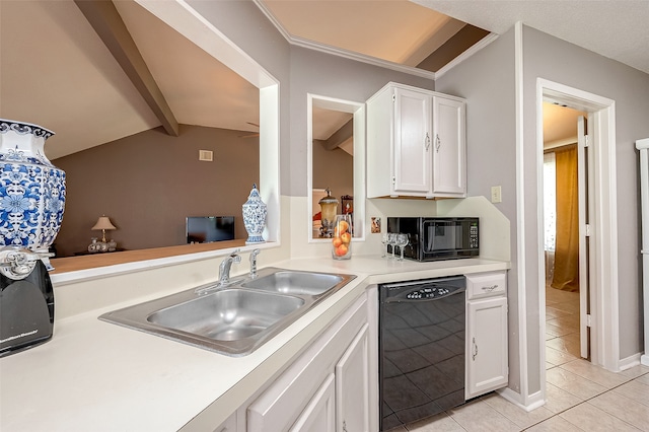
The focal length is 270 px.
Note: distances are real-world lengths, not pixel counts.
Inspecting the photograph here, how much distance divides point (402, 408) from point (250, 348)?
1.26 m

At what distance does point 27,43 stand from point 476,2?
297 centimetres

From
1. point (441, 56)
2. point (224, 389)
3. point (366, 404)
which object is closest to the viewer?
point (224, 389)

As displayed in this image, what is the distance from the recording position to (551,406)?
5.38ft

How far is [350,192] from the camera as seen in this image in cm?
585

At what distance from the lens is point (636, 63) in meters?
2.14

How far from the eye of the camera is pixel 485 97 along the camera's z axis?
6.27ft

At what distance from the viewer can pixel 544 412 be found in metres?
1.59

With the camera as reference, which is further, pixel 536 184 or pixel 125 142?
pixel 125 142

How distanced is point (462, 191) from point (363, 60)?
4.30 feet

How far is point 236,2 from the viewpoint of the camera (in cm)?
142

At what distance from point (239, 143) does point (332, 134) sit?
5.86 feet

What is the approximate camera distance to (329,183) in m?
5.73

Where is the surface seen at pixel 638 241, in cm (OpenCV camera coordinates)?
(256, 21, 218)

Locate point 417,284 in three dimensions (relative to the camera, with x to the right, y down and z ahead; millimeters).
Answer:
(507, 374, 1463)

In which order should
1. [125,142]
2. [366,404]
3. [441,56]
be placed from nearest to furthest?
[366,404] < [441,56] < [125,142]

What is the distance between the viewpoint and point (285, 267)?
1.59 m

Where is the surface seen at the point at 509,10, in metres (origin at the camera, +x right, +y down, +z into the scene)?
(1.10, -1.22, 1.59)

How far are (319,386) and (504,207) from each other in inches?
63.8

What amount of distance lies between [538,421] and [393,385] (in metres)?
0.90

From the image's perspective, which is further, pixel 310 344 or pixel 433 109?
pixel 433 109

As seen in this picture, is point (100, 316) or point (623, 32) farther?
point (623, 32)

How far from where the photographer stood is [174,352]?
57 cm
